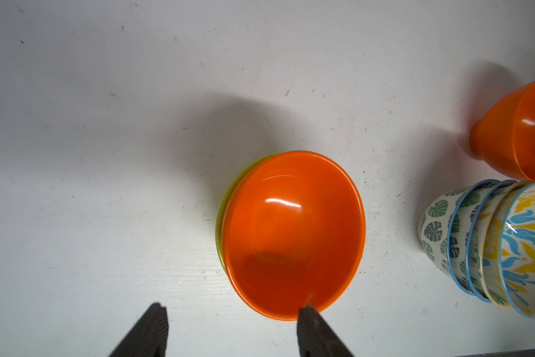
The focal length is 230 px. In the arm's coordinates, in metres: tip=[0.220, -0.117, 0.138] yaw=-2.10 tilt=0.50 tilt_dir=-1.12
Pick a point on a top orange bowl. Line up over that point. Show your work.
Top orange bowl: pixel (293, 218)
Spot straight below the gripper: (196, 235)
Offset right in the image ≈ 0.084 m
Offset up in the image ≈ 0.017 m
Image right, in the arm's axes = (cos(yaw), sin(yaw)) = (cos(-2.10), sin(-2.10)) = (-0.505, -0.863)
Image up, in the arm's axes = (-sin(yaw), cos(yaw)) = (0.863, -0.505)
Move = offset right · image right + offset up · image up = 0.084 · (-0.505, -0.863) + 0.017 · (0.863, -0.505) = (-0.028, -0.081) m
Target = tip + move = (0.220, -0.117) + (-0.028, -0.081) = (0.192, -0.198) m
Distance to move = √((-0.028)² + (-0.081)²) = 0.086 m
Already lined up (within 0.02 m)? 0.086 ≥ 0.02, so no
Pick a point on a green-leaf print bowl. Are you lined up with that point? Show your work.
Green-leaf print bowl: pixel (433, 223)
Spot straight below the gripper: (196, 235)
Offset right in the image ≈ 0.261 m
Offset up in the image ≈ 0.002 m
Image right, in the arm's axes = (cos(yaw), sin(yaw)) = (cos(-2.10), sin(-2.10)) = (-0.505, -0.863)
Image up, in the arm's axes = (-sin(yaw), cos(yaw)) = (0.863, -0.505)
Move = offset right · image right + offset up · image up = 0.261 · (-0.505, -0.863) + 0.002 · (0.863, -0.505) = (-0.130, -0.226) m
Target = tip + move = (0.220, -0.117) + (-0.130, -0.226) = (0.090, -0.343) m
Distance to move = √((-0.130)² + (-0.226)²) = 0.261 m
Lined up (within 0.02 m)? 0.261 ≥ 0.02, so no
